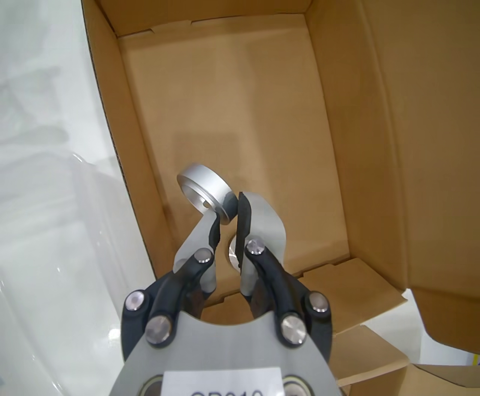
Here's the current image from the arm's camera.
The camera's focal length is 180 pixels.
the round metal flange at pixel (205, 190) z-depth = 11 cm
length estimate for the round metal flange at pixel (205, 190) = 4 cm
